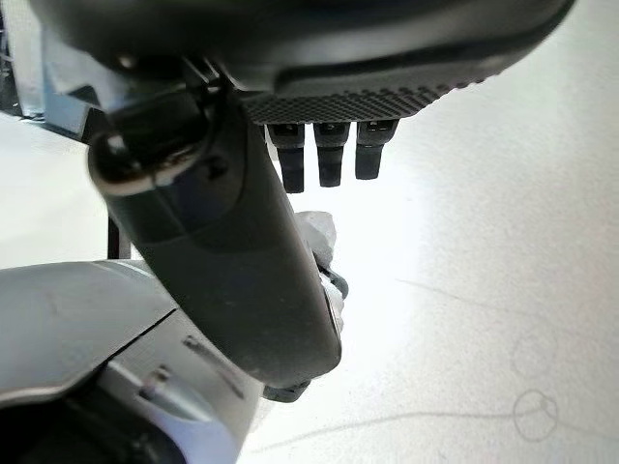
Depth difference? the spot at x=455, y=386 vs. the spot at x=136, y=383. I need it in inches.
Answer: 19.7
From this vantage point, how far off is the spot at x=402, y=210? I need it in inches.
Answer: 25.1
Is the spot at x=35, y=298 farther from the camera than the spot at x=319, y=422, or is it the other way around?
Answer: spot at x=319, y=422
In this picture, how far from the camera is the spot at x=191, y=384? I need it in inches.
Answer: 5.1
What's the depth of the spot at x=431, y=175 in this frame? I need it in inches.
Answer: 25.0
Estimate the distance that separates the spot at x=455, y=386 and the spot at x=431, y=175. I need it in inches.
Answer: 17.7
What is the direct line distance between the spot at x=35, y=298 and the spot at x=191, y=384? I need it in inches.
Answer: 3.1
